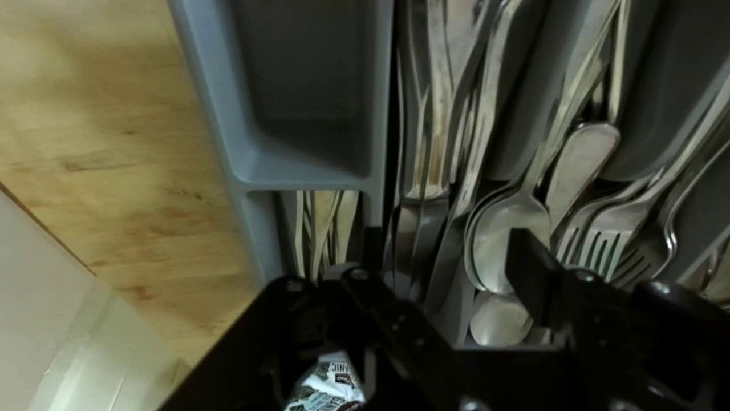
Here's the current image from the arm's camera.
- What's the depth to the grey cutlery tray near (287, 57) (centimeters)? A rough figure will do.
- 19 cm or so.
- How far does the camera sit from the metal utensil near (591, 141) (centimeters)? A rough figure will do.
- I'd say 19 cm.
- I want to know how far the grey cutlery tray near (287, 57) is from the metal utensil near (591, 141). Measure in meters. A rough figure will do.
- I get 0.14 m.
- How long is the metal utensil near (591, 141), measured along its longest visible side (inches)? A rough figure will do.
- Maybe 2 in.
